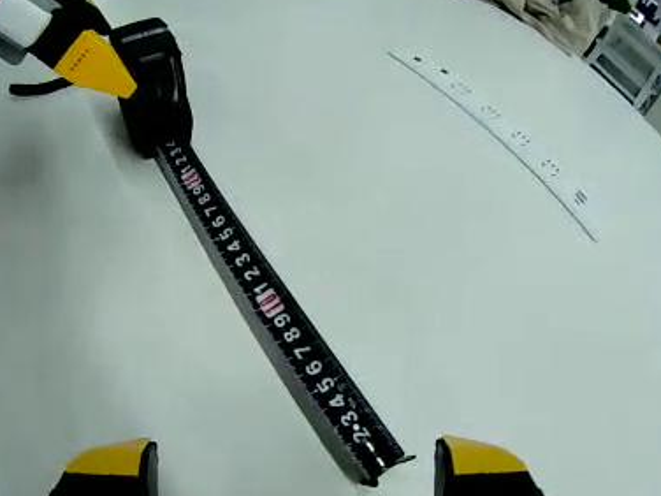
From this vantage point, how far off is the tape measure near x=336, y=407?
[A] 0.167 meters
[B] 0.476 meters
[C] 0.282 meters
A
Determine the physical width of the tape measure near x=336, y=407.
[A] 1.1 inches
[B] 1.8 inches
A
